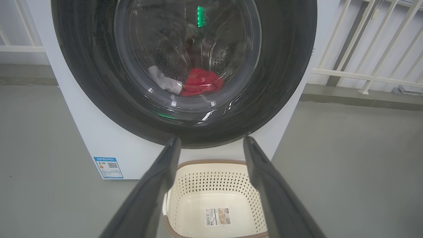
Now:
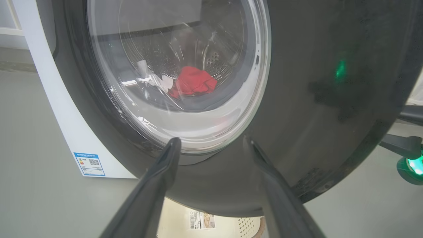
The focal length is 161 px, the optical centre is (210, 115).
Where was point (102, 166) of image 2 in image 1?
[120, 168]
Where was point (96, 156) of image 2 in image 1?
[114, 159]
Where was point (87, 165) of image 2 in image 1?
[106, 168]
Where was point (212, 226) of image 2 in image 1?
[228, 222]
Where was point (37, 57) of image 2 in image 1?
[57, 71]
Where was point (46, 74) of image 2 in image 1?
[66, 86]
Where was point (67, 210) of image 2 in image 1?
[90, 211]
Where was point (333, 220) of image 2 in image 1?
[350, 214]
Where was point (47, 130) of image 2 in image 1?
[67, 138]
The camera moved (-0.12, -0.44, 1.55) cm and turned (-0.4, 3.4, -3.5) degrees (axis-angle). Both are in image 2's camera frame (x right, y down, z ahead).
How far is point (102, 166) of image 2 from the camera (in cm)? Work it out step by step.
Match in image 1: (120, 168)
Lens distortion: small
With the camera's turn undone = (120, 168) rotated by (0.4, -3.4, 3.5) degrees = (104, 163)
Shift in y = 163 - 166 = -3 px, too small to triangulate
Estimated depth: about 49.8 cm
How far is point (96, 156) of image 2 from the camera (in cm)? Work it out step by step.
Match in image 1: (114, 159)
Lens distortion: small
With the camera's turn undone = (114, 159) rotated by (0.4, -3.4, 3.5) degrees = (98, 153)
Shift in y = 153 - 156 = -3 px, too small to triangulate
Estimated depth: about 47.1 cm
